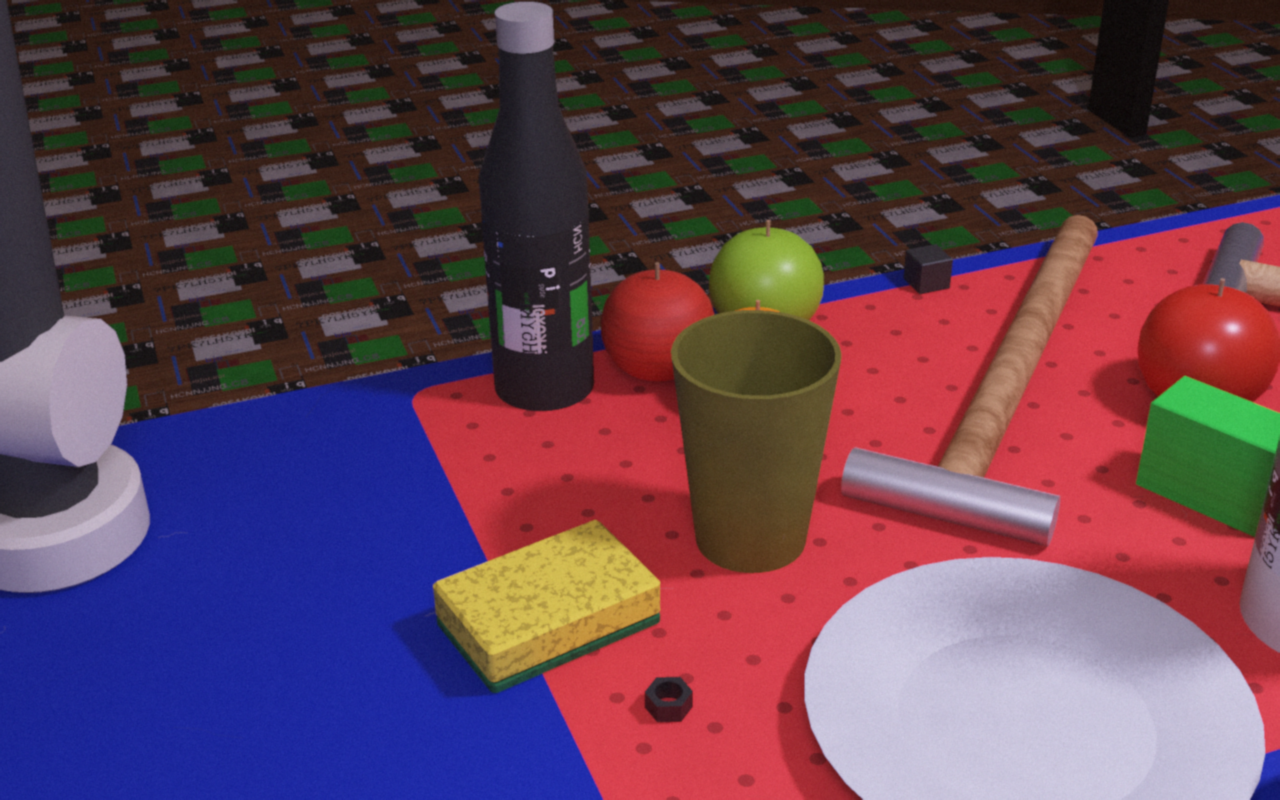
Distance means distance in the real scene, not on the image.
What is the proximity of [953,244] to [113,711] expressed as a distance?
183.2cm

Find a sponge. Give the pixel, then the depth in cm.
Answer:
(546, 605), 76.4 cm

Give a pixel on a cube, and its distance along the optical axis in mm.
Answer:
(928,269), 1050 mm

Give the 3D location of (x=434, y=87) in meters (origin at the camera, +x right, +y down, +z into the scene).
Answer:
(-0.370, -0.563, 2.927)

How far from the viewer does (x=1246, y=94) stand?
2.847m

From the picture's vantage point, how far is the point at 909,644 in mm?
766

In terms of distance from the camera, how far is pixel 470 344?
7.150 feet

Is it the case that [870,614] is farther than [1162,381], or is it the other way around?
[1162,381]

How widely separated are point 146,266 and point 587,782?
184.5 cm

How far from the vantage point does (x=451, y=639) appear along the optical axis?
30.72 inches

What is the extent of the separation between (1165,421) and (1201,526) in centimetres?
5.8

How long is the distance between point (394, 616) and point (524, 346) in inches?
7.67

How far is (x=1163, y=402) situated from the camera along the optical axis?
85.1cm

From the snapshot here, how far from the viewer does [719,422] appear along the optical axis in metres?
0.767

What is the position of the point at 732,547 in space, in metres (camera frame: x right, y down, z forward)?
(0.046, 0.074, 0.815)

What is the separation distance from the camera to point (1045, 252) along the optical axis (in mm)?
1105

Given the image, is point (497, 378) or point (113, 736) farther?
point (497, 378)

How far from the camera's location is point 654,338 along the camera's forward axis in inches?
36.87
